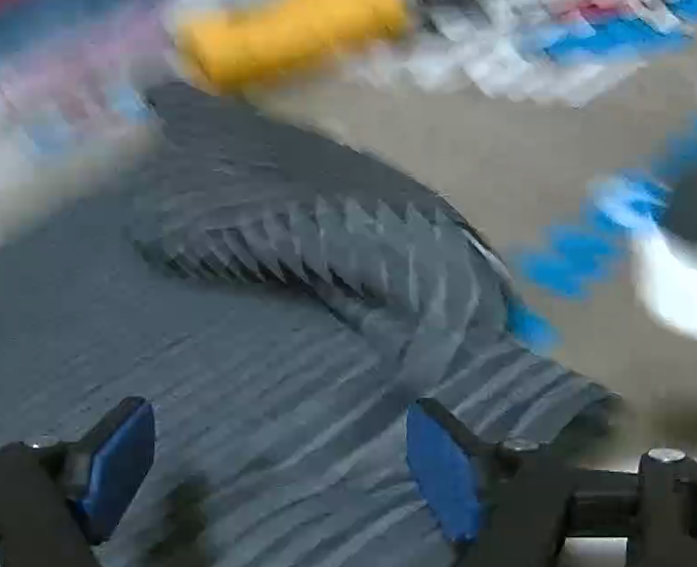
Depth estimate for the surface at column 29, row 65, please. I need it in centimeters. Format: JSON Answer: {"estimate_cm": 115}
Tell me the distance from the viewpoint to the surface at column 233, row 242. I need it in centimeters. Format: JSON Answer: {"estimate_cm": 25}
From the viewpoint of this shot, is the surface at column 82, row 338 under 20 cm away? Format: JSON Answer: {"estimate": false}
